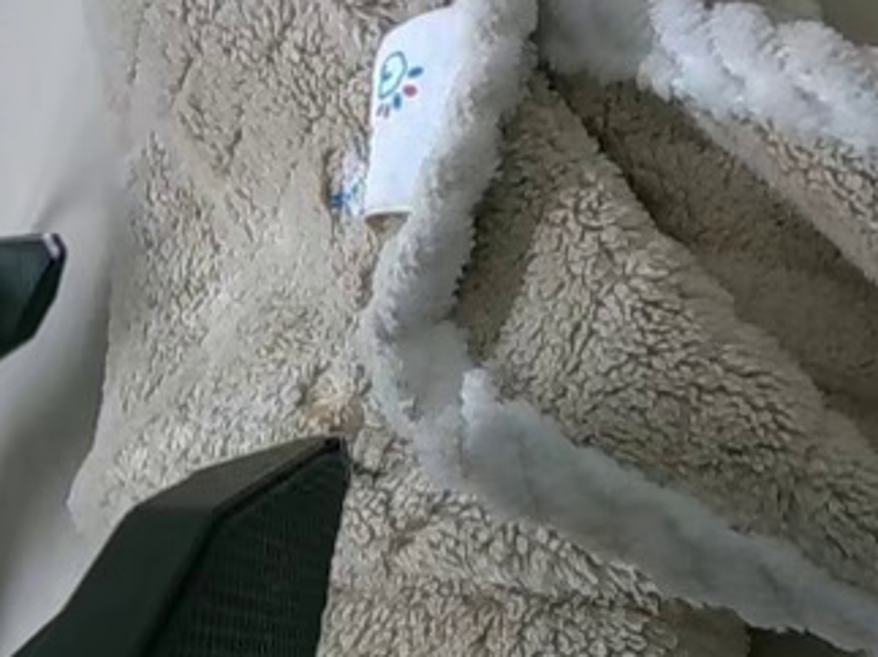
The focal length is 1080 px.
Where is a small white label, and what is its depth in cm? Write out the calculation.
Location: (419, 52)
Edge pixels: (392, 216), (421, 14)
Apparent size = sqrt((421 - 392)^2 + (216 - 14)^2) = 204 px
Physical size: about 2.2 cm
Distance = focal length * physical size / apparent size = 1080 * 2.2 / 204 = 11.6 cm
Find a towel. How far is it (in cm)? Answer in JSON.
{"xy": [732, 335], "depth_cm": 9.7}
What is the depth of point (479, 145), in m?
0.10
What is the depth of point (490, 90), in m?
0.10
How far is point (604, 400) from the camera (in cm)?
9.9
